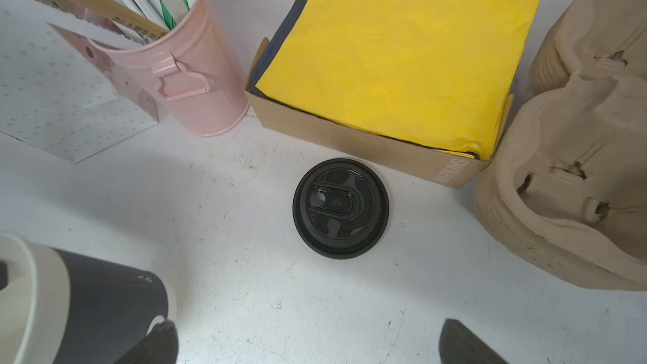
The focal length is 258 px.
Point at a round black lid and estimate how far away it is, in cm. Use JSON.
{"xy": [341, 208], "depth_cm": 23.1}
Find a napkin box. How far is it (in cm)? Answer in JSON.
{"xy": [367, 143], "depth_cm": 22.7}
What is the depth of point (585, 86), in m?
0.173
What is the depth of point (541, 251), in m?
0.155
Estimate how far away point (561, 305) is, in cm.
19.7
